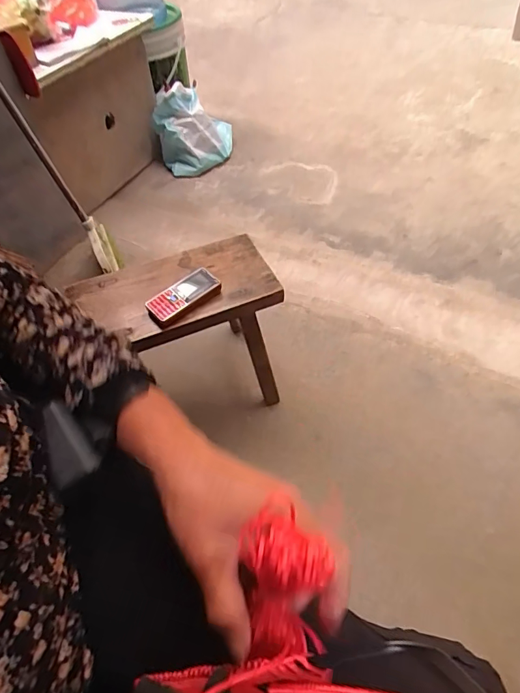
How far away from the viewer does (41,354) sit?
1.080 ft

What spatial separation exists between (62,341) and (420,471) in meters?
0.750

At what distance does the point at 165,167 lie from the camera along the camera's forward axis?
1629mm

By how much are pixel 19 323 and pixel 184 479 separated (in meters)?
0.187

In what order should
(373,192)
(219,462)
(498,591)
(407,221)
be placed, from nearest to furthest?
(219,462) < (498,591) < (407,221) < (373,192)

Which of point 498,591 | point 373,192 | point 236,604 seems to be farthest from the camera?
point 373,192

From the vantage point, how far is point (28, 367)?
0.330 m

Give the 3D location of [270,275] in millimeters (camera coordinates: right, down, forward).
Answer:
(19, -128, 767)

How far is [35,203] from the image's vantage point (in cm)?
113.6

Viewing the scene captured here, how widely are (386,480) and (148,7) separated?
5.718 feet

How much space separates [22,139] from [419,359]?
1.088 m

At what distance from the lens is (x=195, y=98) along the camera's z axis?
1.628m

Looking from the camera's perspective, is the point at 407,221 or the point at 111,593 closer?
the point at 111,593

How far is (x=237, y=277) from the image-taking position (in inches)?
30.36

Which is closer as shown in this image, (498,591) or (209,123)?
(498,591)

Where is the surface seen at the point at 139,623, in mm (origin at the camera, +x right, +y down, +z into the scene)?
(-97, 224, 344)

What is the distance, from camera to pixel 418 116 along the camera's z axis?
1.768 m

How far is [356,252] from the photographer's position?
132.2 centimetres

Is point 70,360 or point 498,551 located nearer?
point 70,360

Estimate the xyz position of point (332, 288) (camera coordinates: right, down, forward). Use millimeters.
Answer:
(200, -159, 1174)

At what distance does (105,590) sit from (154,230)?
1.155 m

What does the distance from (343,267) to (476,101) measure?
116.8 cm

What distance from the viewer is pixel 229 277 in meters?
0.771
